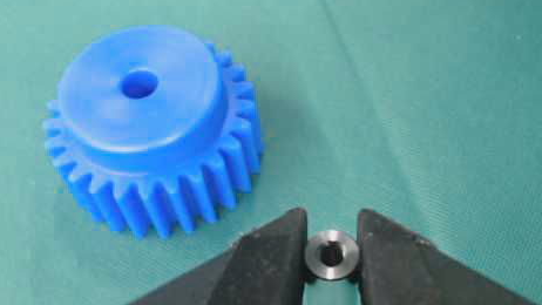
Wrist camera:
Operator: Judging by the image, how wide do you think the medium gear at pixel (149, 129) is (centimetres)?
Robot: 7.7 cm.
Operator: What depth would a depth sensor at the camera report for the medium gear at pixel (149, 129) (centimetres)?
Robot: 25.8 cm.
